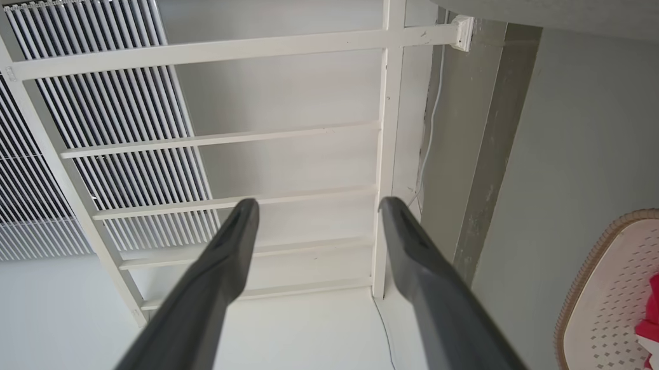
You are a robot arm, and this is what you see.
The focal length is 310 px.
From the camera's viewpoint, the closer of the spot at pixel [431, 65] and the spot at pixel [398, 63] is the spot at pixel [398, 63].
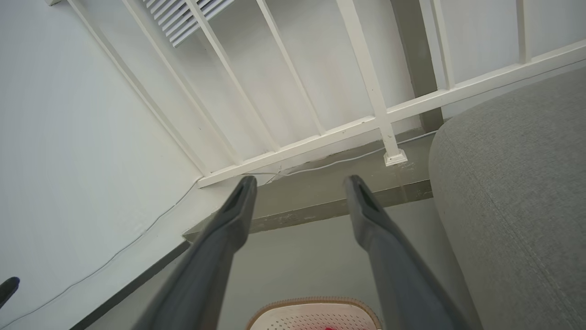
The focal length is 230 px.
From the camera's viewpoint, the closer of the spot at pixel [357, 127] and the spot at pixel [334, 111] is the spot at pixel [357, 127].
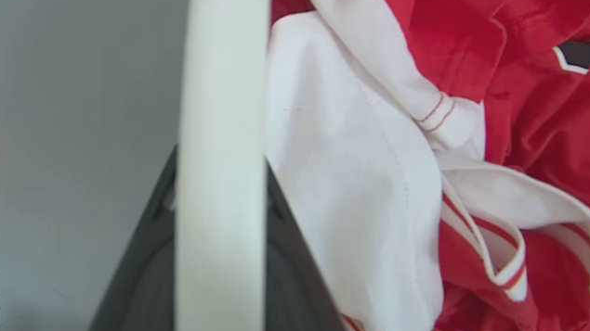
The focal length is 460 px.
From the camera's viewpoint, the closer of the spot at pixel [32, 161] and the spot at pixel [529, 99] is the spot at pixel [529, 99].
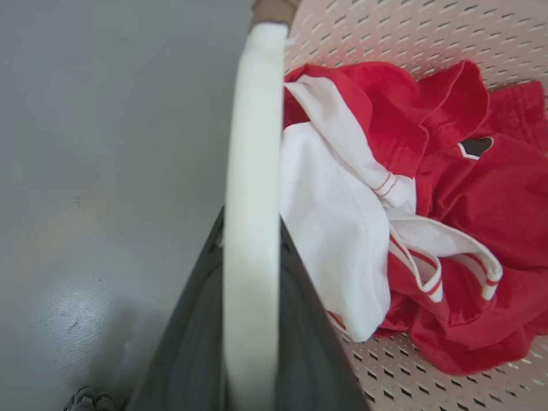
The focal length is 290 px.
From the camera's viewpoint, the closer of the spot at pixel [54, 265] and the spot at pixel [443, 205] is the spot at pixel [443, 205].
